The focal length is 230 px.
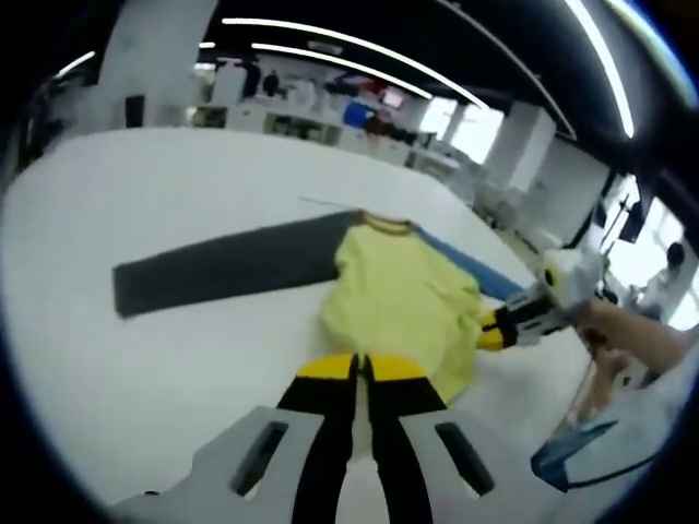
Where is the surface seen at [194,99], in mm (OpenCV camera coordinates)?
(-1596, -1520, 1446)

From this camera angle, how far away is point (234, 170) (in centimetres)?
48.8

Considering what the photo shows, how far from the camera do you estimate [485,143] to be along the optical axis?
4.133 m

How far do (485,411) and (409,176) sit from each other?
966 mm

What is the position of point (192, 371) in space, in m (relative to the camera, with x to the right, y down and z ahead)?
(-0.150, 0.105, 0.151)

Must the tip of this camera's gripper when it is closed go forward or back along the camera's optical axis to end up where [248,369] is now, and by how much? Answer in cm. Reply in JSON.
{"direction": "forward", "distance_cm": 5.4}

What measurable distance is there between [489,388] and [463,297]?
165 mm

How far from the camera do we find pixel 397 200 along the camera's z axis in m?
0.664

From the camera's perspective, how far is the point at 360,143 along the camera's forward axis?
216.3cm

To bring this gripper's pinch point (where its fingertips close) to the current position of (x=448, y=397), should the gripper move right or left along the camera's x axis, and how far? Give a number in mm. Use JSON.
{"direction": "right", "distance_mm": 101}

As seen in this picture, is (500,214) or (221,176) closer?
(221,176)

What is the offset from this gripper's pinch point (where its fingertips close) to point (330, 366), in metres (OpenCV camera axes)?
(-0.010, 0.000, -0.028)

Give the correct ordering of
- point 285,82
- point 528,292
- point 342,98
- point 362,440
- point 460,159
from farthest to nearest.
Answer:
point 285,82 → point 460,159 → point 342,98 → point 528,292 → point 362,440

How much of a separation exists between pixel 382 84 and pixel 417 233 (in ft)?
19.953

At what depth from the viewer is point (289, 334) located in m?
0.227

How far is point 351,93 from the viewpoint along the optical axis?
15.672 feet

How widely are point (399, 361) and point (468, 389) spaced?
21.0 centimetres

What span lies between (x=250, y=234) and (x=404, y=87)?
20.827 feet

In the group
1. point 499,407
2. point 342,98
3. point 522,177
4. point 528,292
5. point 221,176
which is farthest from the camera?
point 522,177

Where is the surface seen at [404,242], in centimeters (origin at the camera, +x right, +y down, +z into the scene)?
(9.2, -2.5, 45.5)

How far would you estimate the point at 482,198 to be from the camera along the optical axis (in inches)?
122.20

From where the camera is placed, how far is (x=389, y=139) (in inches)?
86.58

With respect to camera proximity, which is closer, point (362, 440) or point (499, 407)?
point (362, 440)

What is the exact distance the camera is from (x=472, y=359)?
25.8cm

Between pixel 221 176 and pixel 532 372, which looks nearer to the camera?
pixel 532 372

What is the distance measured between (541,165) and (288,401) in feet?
16.126

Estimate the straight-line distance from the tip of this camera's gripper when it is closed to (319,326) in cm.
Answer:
13.2
